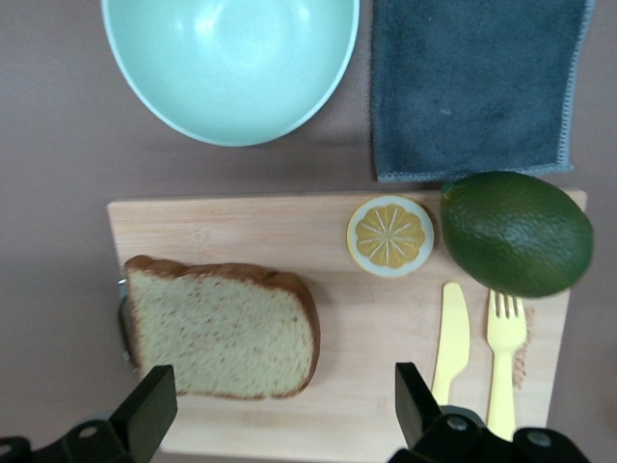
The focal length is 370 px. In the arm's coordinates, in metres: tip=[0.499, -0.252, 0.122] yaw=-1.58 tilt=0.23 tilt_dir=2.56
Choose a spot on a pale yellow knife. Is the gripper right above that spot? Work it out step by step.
Pale yellow knife: pixel (451, 340)
Going straight down, the gripper lands at: (313, 267)
Error right in the picture ≈ 0.103 m
Error up in the picture ≈ -0.054 m
Picture right, in the arm's axes = (cos(yaw), sin(yaw)) = (cos(-1.58), sin(-1.58)) = (-0.009, -1.000)
Picture up, in the arm's axes = (-sin(yaw), cos(yaw)) = (1.000, -0.009)
Move = error right * picture right + error up * picture up = 0.103 * (-0.009, -1.000) + (-0.054) * (1.000, -0.009) = (-0.055, -0.103) m
Target = tip + move = (0.499, -0.252) + (-0.055, -0.103) = (0.444, -0.355) m
Length of the move = sqrt((-0.055)^2 + (-0.103)^2) = 0.117 m
Lined up (within 0.02 m)? 0.117 >= 0.02, so no
